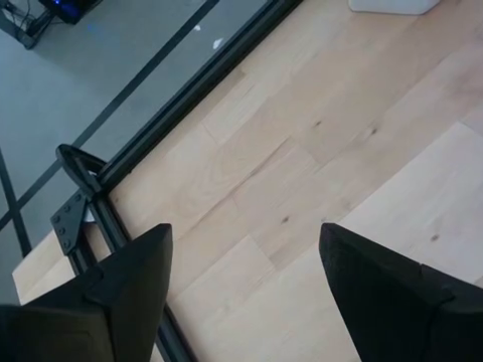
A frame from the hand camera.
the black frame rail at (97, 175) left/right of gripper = left
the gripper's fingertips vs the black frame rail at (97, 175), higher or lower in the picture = lower
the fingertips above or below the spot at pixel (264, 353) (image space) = above
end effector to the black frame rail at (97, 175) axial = 286 millimetres
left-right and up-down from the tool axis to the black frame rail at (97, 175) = 162 millimetres left, then 72 millimetres down
